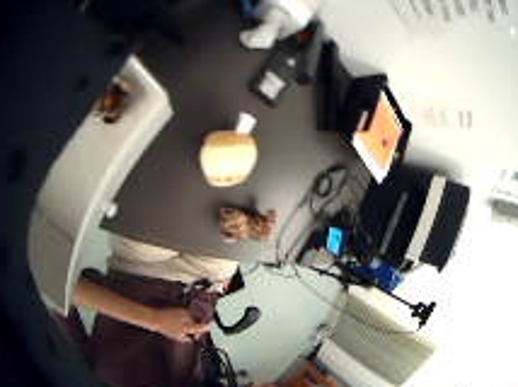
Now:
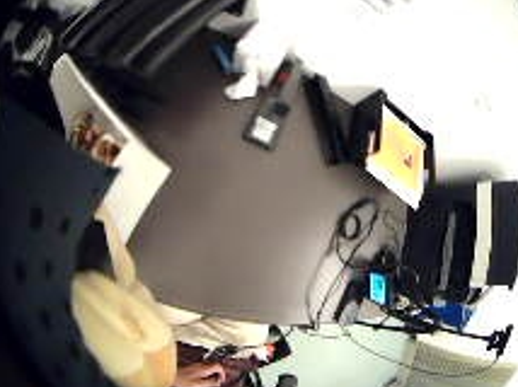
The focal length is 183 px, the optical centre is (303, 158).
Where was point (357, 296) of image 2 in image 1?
[317, 245]
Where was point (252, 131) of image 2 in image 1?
[260, 84]
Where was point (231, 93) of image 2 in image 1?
[245, 39]
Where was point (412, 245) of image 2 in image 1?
[367, 210]
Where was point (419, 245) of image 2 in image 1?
[370, 211]
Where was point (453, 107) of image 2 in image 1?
[439, 111]
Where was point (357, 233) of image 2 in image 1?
[327, 192]
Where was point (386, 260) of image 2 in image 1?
[344, 218]
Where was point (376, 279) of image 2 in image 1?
[334, 233]
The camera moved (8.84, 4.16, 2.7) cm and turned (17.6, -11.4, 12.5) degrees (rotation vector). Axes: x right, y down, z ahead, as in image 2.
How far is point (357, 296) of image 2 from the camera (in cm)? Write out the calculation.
Same point in image 1: (317, 245)
Lens distortion: too large to triangulate
Estimated depth ≈ 48.1 cm
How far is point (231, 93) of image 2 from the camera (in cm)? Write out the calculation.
Same point in image 1: (245, 39)
Lens distortion: too large to triangulate
Estimated depth ≈ 43.3 cm
